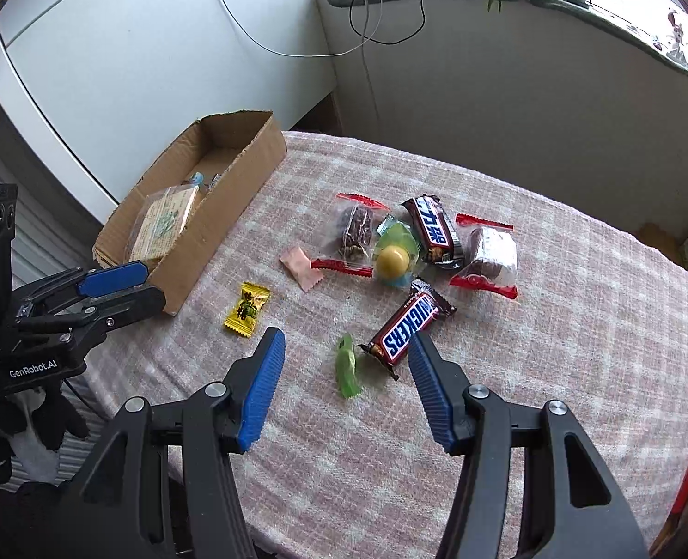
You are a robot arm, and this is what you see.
[request] How far back from the lens is the green candy seen at (346, 372), in m?
[reply] approximately 0.193m
[request] Depth estimate for the table seen at (549, 387), please. [m]
[reply] approximately 0.168m
[request] How much depth separates the point at (336, 417) from the cardboard box seen at (231, 207), in m?
[reply] approximately 0.091m
[request] What is the depth value of the pink wrapper seen at (301, 265), in m?
[reply] approximately 0.255m
[request] Is the separation between the yellow candy seen at (245, 309) and the camera under 0.16m?
[reply] no
[request] Estimate the distance that separates the yellow candy seen at (245, 309) and the point at (336, 417). [m]
[reply] approximately 0.120m
